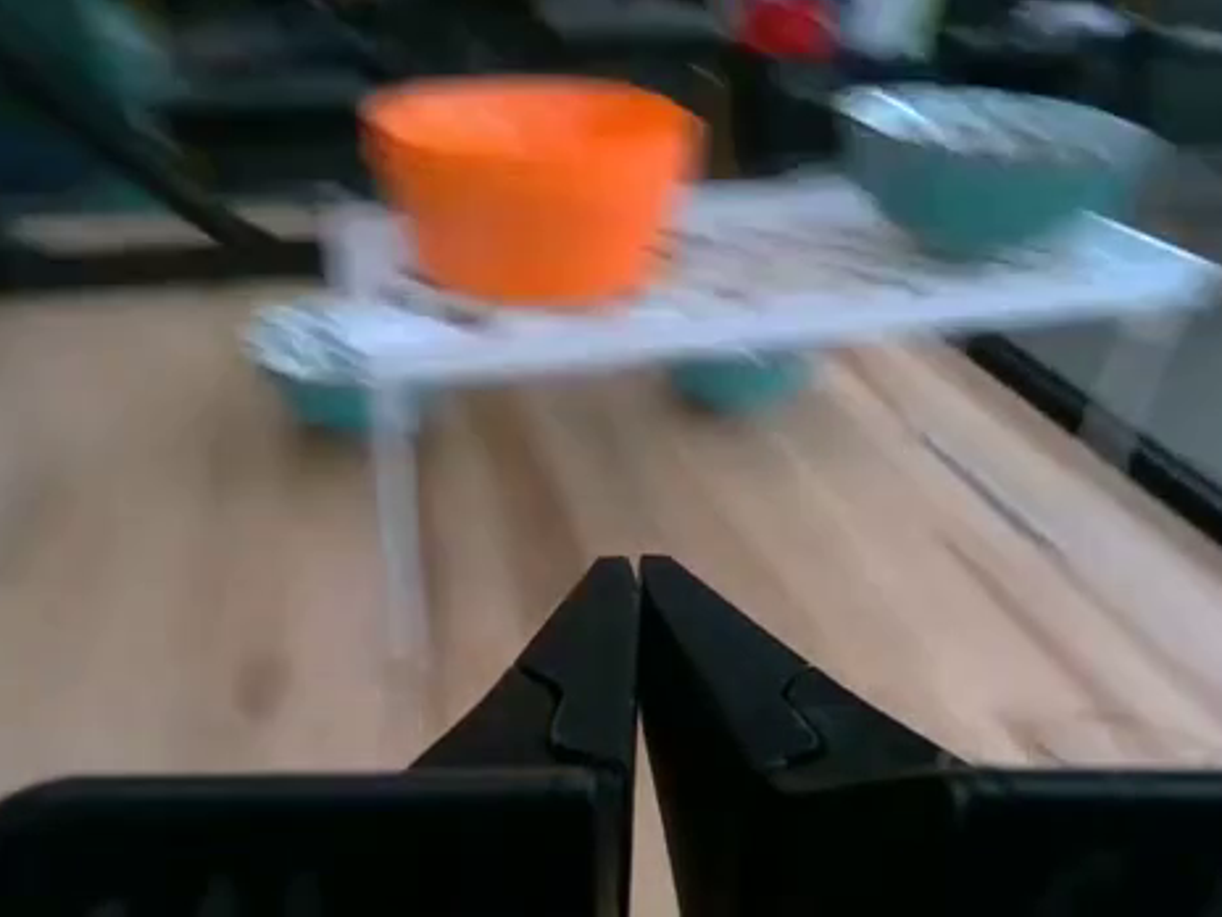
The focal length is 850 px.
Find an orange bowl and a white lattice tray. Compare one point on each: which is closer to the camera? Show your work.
Orange bowl: pixel (530, 167), depth ≈ 27.6 cm
White lattice tray: pixel (794, 272), depth ≈ 35.8 cm
Depths: 27.6 < 35.8
Closer: orange bowl
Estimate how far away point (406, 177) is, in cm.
30.0
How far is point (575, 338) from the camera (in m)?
0.288
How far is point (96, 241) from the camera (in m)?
0.748
